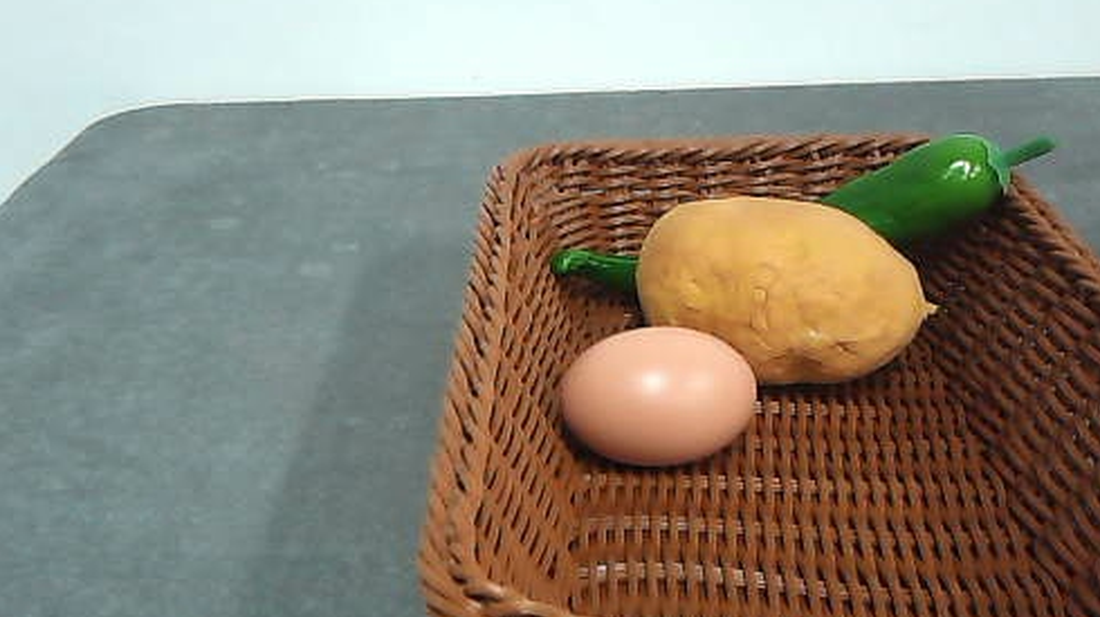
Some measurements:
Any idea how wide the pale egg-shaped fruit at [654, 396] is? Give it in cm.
5.8 centimeters
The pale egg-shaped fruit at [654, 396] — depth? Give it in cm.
30.0 centimeters
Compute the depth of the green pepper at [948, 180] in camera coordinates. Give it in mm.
358 millimeters
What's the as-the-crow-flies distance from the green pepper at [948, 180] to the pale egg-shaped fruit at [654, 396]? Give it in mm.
149 millimeters
